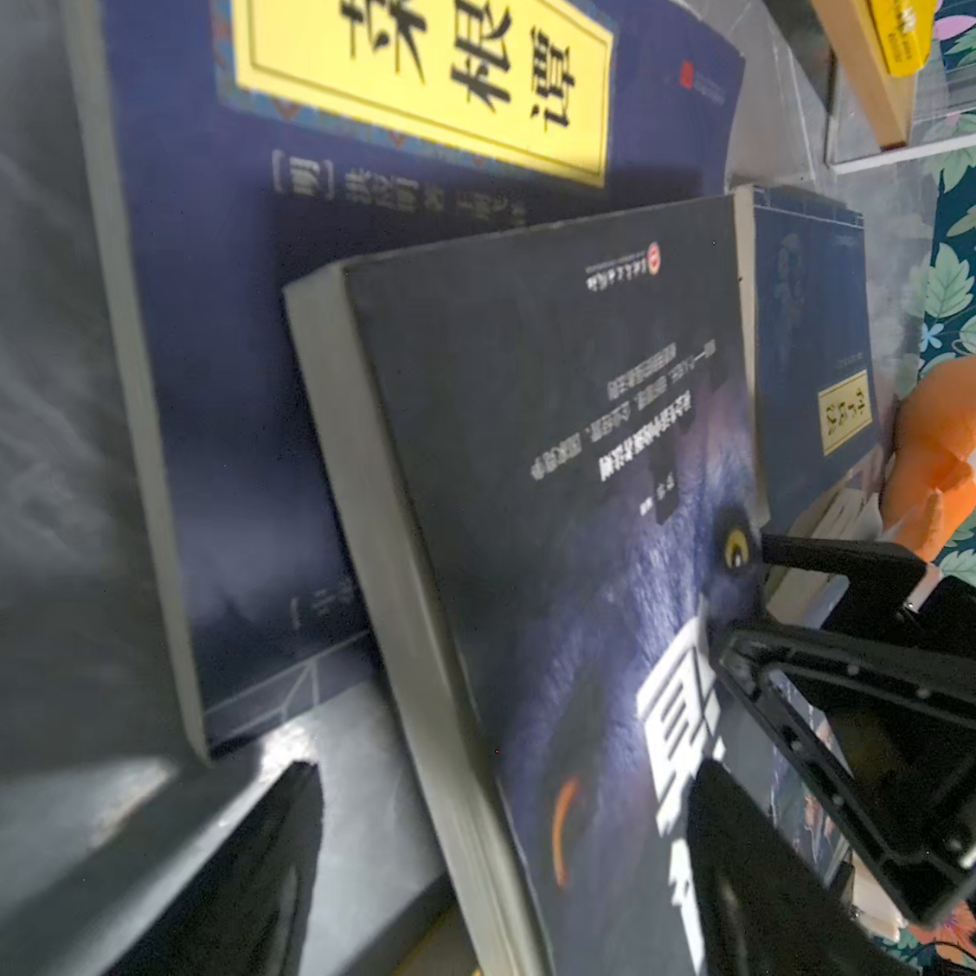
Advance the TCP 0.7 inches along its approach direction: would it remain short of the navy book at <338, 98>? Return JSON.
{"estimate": true}
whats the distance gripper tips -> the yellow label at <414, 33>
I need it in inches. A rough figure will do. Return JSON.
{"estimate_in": 4}
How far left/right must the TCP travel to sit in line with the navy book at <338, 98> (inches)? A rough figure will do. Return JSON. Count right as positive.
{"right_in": -1}
